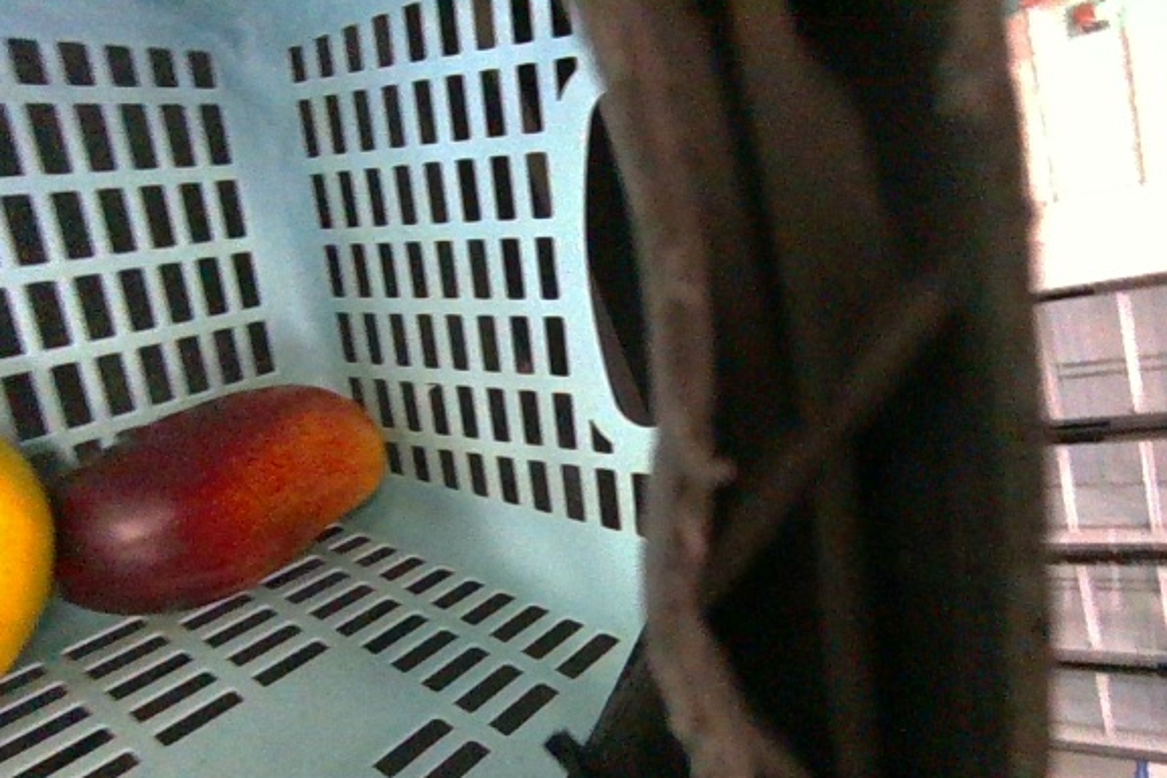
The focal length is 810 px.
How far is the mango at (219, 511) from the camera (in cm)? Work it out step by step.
True size ~ 6.8 cm
Endpoints: (181, 411), (249, 587)
Size in pixels = sqrt((249 - 181)**2 + (587 - 411)**2) = 189 px
Distance from the camera = focal length * true size / size in pixels = 810 * 6.8 / 189 = 29.1 cm
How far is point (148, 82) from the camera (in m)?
0.288
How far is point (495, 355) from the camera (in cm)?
29.0
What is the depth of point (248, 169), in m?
0.313
